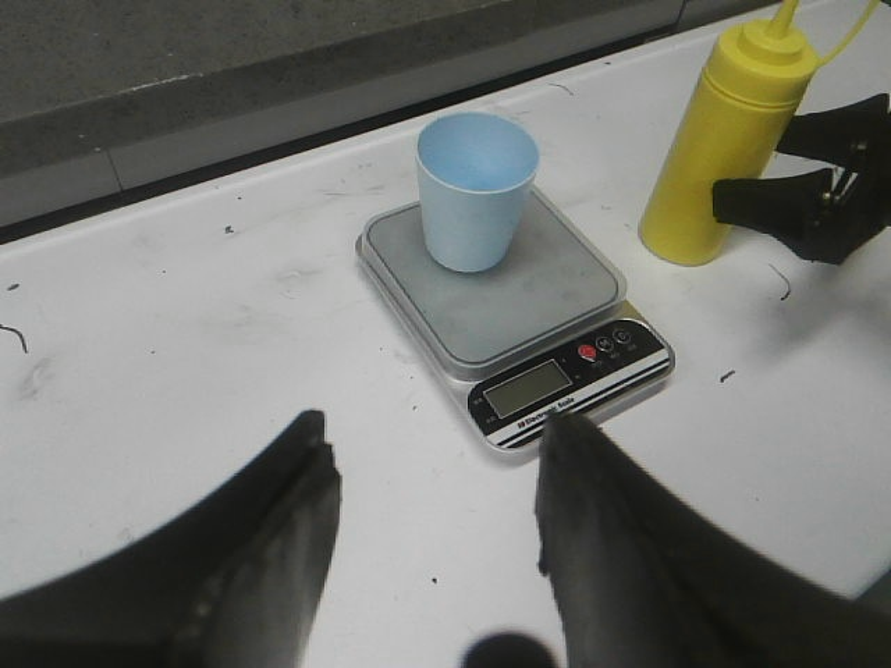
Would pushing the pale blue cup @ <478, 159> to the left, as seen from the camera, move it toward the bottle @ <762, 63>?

No

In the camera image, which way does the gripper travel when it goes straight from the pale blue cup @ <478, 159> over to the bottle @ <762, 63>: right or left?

Right

